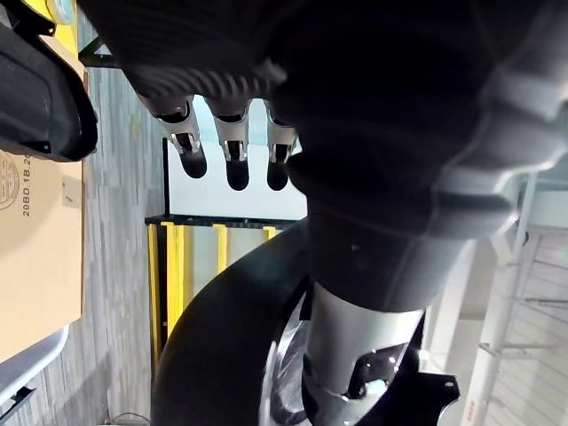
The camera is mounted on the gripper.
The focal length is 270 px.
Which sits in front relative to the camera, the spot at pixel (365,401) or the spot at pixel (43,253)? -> The spot at pixel (365,401)
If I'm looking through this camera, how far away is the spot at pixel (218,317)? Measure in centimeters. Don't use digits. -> Twelve centimetres
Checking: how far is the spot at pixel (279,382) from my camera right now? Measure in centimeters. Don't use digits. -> Thirteen centimetres
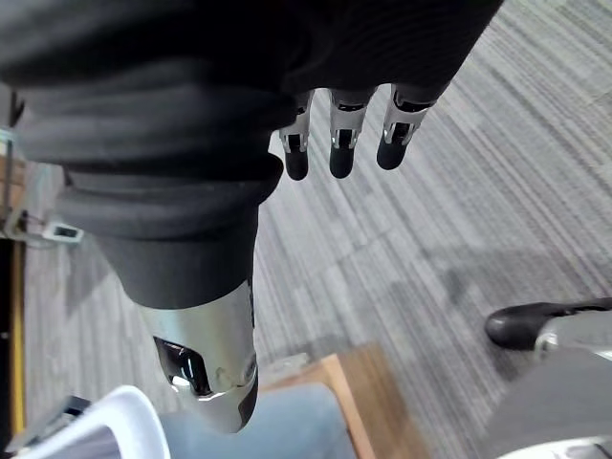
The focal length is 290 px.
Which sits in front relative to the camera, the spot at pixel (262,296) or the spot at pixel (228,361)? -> The spot at pixel (228,361)
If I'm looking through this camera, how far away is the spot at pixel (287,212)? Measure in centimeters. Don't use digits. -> Seventy-nine centimetres
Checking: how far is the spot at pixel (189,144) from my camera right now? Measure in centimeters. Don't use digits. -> Five centimetres
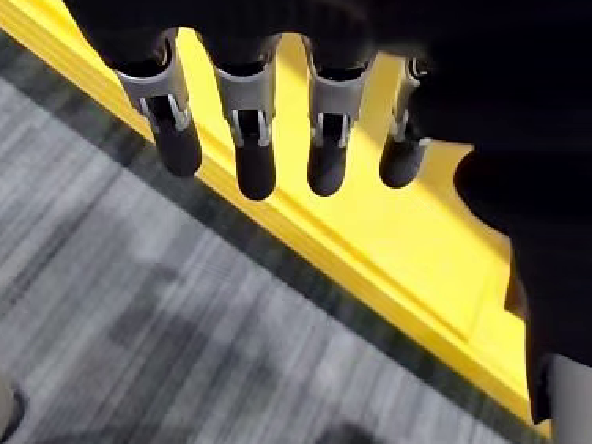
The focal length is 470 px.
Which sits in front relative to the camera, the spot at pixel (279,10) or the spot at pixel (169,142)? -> The spot at pixel (279,10)
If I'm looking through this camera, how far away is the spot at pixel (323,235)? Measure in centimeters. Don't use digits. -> Forty-six centimetres
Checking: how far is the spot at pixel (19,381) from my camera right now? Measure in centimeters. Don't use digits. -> Fifty centimetres
